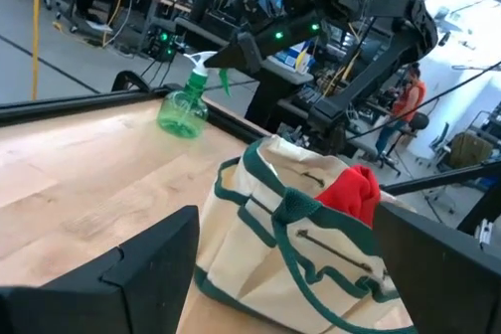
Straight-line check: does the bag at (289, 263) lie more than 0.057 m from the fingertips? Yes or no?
yes
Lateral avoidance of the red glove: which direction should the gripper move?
left
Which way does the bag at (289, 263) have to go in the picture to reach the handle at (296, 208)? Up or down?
up
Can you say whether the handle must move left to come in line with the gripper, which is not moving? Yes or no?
yes
